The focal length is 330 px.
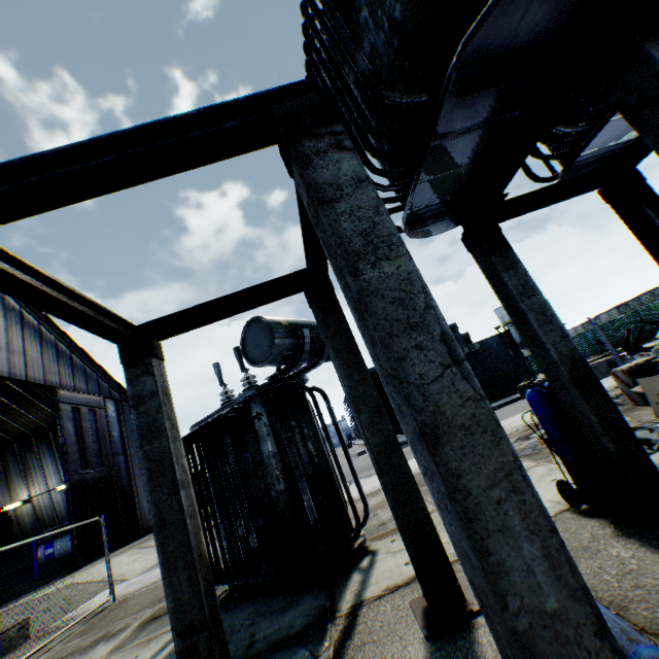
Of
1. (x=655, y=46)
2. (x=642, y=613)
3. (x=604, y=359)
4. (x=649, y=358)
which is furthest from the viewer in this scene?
(x=604, y=359)

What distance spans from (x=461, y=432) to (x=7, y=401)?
115 feet

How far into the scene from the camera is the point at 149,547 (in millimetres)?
16781

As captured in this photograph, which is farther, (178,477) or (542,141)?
(542,141)

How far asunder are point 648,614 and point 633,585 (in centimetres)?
32

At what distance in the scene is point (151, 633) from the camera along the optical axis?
5320 mm

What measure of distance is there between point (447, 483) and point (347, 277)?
0.95 meters

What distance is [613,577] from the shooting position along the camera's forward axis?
2531 mm

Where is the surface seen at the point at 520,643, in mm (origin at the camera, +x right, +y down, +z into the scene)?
(618, 1015, 1066)

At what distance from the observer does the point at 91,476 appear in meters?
21.1

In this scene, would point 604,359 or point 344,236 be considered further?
point 604,359

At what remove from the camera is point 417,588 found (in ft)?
11.4

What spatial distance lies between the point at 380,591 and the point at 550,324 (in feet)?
11.7

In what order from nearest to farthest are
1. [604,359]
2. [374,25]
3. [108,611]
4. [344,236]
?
1. [344,236]
2. [374,25]
3. [108,611]
4. [604,359]

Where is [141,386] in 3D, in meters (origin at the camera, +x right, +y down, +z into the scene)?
(-1.98, 0.60, 3.48)

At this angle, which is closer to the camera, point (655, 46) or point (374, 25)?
point (655, 46)

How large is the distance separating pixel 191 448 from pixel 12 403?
30.0 metres

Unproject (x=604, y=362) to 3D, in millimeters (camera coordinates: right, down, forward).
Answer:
(11481, 1395, 13734)

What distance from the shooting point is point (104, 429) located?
78.5ft

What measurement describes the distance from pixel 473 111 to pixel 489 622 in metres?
3.47

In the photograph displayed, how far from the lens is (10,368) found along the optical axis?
18344mm

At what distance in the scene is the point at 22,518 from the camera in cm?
2733

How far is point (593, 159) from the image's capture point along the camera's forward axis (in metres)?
4.39
